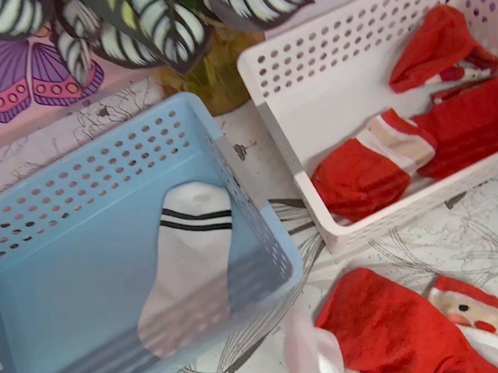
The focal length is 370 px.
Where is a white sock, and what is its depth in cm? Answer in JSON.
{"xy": [195, 230], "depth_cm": 38.6}
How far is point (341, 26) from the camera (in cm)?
39.3
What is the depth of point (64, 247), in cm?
40.4
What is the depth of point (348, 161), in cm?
38.2
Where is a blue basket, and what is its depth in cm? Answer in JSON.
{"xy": [39, 271], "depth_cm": 39.7}
